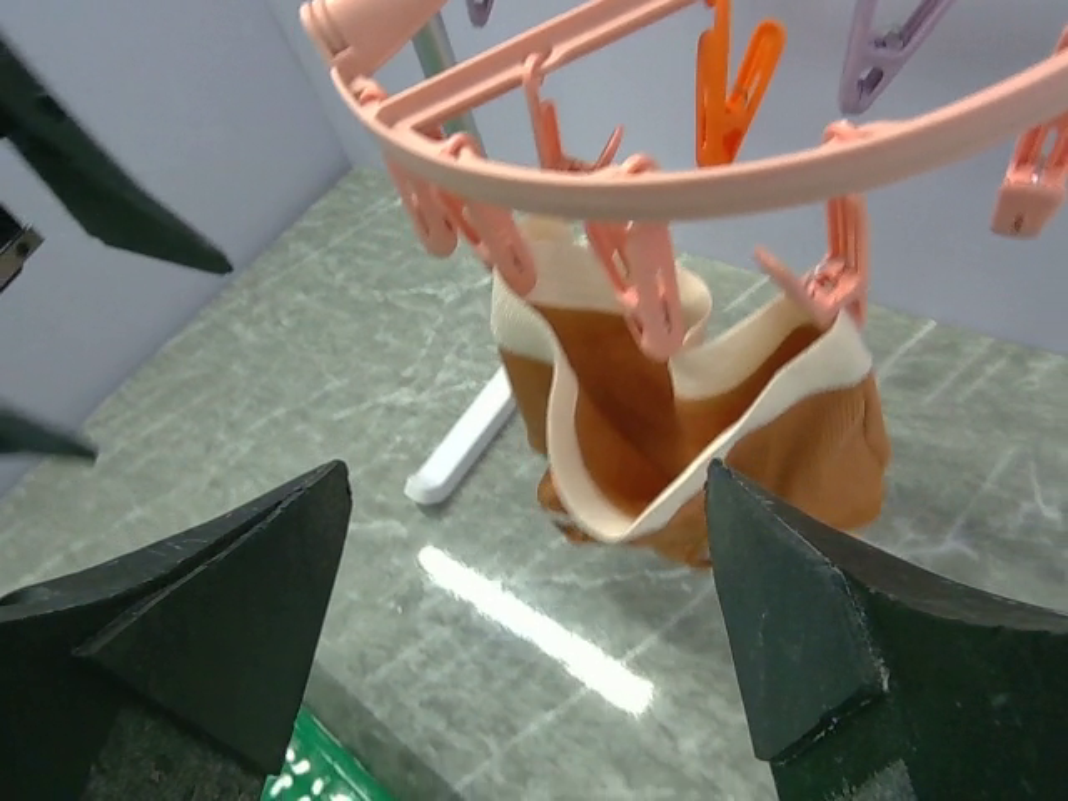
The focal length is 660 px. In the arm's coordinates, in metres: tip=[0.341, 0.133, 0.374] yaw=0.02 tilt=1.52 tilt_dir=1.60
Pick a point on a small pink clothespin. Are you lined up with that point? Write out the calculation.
Small pink clothespin: at (831, 287)
Spot straight below the gripper: (675, 745)
Offset right in the picture ≈ 0.091 m
Offset up in the picture ≈ 0.083 m
Picture right, in the arm's axes = (cos(yaw), sin(yaw)) = (cos(0.02), sin(0.02)) = (1.000, 0.020)
Picture up, in the arm's axes = (-sin(yaw), cos(yaw)) = (-0.020, 1.000)
Move = offset right * picture right + offset up * picture up = 0.091 * (1.000, 0.020) + 0.083 * (-0.020, 1.000) = (0.089, 0.085) m
New position = tip + move = (0.341, 0.133) + (0.089, 0.085) = (0.430, 0.218) m
Length of the move = sqrt(0.089^2 + 0.085^2) = 0.123 m
Lined up (within 0.02 m)? 0.123 >= 0.02, so no
